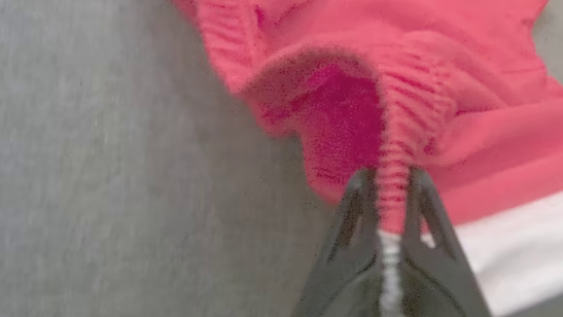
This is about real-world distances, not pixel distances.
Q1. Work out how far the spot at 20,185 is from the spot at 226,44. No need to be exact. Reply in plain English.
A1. About 3 inches apart.

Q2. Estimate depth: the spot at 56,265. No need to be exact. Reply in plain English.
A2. It's roughly 6 inches from the lens.

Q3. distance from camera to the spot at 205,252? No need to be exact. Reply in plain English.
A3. 7 inches or so.

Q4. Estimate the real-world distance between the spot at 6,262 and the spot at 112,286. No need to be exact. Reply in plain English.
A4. My estimate is 1 inch.

